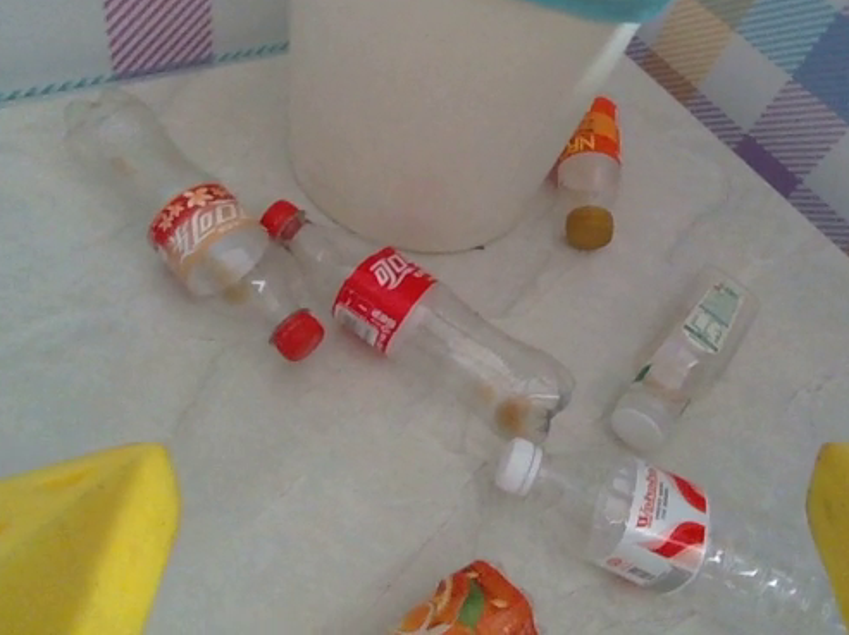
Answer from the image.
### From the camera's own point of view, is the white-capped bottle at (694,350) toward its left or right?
right

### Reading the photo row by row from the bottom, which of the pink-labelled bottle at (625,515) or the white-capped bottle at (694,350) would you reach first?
the pink-labelled bottle

